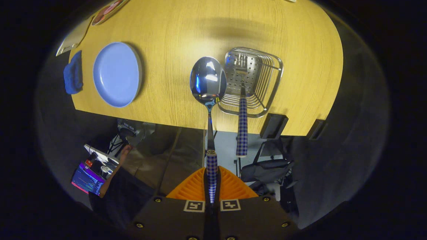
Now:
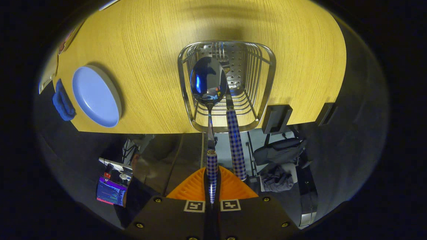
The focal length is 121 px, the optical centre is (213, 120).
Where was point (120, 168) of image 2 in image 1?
[104, 160]
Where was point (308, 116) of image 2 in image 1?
[301, 129]
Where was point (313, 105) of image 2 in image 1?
[306, 119]
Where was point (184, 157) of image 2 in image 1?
[178, 155]
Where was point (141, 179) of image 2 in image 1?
[132, 171]
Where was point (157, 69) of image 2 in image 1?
[188, 63]
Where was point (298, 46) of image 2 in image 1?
[299, 67]
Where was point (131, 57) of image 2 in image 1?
[169, 47]
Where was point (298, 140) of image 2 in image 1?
[285, 161]
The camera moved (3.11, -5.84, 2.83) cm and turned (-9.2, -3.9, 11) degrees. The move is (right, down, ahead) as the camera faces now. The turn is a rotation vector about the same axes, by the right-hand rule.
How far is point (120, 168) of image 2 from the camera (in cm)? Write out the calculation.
Match in image 1: (104, 160)
Lens distortion: too large to triangulate
Depth by eye ≈ 69.8 cm
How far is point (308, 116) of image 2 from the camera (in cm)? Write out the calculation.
Match in image 1: (301, 129)
Lens distortion: too large to triangulate
Depth by eye ≈ 25.8 cm
